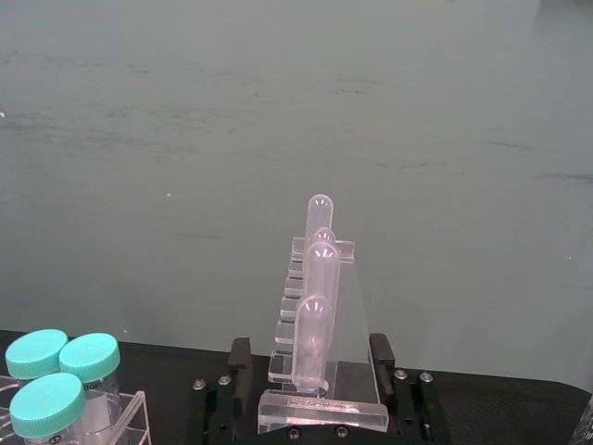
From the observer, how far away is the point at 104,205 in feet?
2.484

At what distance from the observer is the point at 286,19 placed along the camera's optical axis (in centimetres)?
60.2

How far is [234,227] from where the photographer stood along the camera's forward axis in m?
0.759

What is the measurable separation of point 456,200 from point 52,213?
834 millimetres

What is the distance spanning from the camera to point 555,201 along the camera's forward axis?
0.692 m

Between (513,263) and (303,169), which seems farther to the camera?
(513,263)

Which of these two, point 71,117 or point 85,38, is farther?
point 71,117

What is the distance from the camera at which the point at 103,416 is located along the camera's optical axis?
240 mm

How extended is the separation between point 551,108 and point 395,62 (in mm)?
286

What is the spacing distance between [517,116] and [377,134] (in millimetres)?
244

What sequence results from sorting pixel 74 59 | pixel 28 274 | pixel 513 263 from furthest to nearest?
pixel 28 274 > pixel 513 263 > pixel 74 59

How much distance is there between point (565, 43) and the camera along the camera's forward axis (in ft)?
1.929

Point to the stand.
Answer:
[320, 372]

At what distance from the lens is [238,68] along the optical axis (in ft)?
2.094

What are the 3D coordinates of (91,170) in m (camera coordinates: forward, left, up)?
(0.730, 0.410, 0.108)

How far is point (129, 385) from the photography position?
36.6 centimetres

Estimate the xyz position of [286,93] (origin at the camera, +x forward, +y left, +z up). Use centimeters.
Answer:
(64.9, 1.5, 23.3)

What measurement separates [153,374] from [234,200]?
0.412 meters
